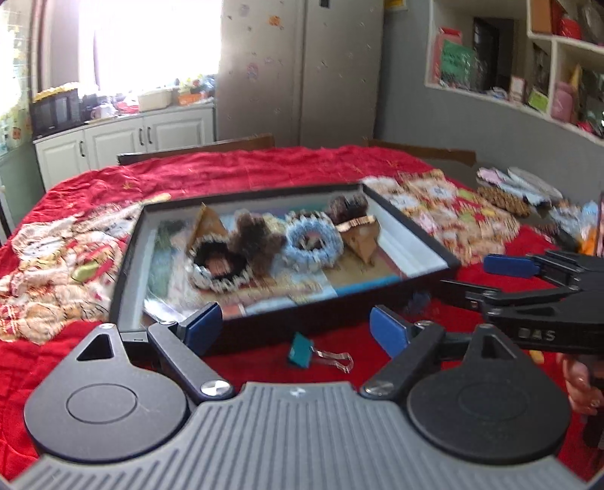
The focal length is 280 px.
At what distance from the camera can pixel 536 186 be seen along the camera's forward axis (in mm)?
605

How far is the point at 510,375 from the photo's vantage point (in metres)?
0.053

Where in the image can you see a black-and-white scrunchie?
(219, 270)

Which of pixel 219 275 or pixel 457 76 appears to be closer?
pixel 219 275

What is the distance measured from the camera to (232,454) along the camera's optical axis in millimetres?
39

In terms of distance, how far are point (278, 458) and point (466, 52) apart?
57.75 inches

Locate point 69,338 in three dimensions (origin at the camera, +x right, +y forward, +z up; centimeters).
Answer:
(-21.0, 18.1, -9.1)

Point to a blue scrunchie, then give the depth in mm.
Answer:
(312, 241), 305 mm

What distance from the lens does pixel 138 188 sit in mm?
451

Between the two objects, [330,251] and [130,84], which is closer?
[330,251]

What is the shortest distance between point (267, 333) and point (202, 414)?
0.497 ft

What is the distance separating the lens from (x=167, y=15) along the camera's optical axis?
141.7 centimetres

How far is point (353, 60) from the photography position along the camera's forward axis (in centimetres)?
129.8

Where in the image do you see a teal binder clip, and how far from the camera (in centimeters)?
(302, 354), 19.8 centimeters

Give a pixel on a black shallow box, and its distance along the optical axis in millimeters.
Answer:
(128, 260), 242 millimeters

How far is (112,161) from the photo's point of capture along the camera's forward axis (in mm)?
1489

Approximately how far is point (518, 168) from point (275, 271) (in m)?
1.011

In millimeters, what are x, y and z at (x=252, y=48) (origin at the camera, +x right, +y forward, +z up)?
(-227, 1132, 939)

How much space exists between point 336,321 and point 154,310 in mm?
157

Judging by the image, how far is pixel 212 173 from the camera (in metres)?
0.506

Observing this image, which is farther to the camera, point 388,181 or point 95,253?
point 388,181
